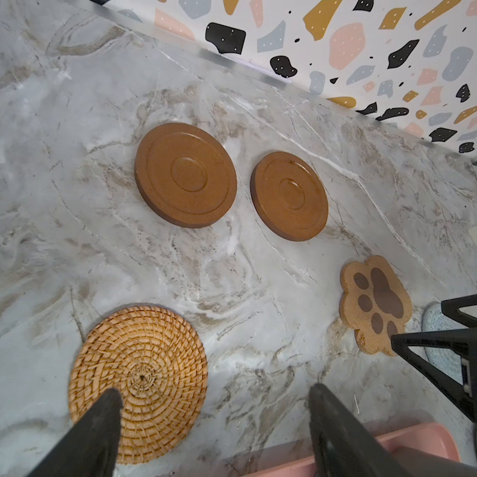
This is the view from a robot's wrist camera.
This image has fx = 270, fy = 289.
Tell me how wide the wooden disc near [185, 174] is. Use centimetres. Around 10.7 centimetres across.
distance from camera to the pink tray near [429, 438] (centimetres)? 30.8 centimetres or so.
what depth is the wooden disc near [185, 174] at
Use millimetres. Close to 277 millimetres.
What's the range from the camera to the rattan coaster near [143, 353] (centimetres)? 21.5 centimetres from the camera.
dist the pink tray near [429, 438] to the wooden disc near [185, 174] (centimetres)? Around 39.3 centimetres.
